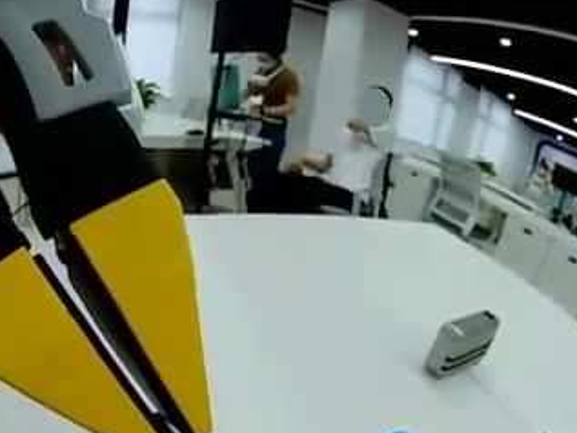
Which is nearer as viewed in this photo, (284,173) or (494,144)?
(284,173)

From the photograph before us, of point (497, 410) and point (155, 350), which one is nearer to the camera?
point (155, 350)

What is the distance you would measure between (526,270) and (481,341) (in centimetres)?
244.6

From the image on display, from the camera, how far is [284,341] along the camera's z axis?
0.415 m

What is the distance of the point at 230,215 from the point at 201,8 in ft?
14.777

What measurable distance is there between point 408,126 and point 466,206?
2.922 m

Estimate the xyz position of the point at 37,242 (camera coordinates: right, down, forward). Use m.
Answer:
(-0.399, 0.022, 0.527)

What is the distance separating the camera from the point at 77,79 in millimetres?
74

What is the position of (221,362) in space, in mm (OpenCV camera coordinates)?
(-66, 144, 356)

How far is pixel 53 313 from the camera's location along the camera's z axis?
0.053 metres

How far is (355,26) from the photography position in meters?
4.211

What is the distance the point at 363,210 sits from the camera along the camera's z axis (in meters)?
2.391

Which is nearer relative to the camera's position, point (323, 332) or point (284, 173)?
point (323, 332)

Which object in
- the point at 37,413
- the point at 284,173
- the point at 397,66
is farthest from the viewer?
the point at 397,66

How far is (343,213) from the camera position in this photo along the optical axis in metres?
2.304

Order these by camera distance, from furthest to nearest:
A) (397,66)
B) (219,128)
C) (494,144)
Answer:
(494,144) > (397,66) > (219,128)

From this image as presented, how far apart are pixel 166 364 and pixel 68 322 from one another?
0.062 ft

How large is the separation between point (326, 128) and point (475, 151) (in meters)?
2.882

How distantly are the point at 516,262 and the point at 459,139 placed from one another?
150.91 inches

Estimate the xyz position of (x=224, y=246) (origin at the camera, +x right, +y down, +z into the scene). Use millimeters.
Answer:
(-105, 49, 631)

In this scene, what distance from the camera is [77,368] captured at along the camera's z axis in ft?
0.171

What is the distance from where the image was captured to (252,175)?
8.465ft

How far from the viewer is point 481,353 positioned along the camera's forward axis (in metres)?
0.446
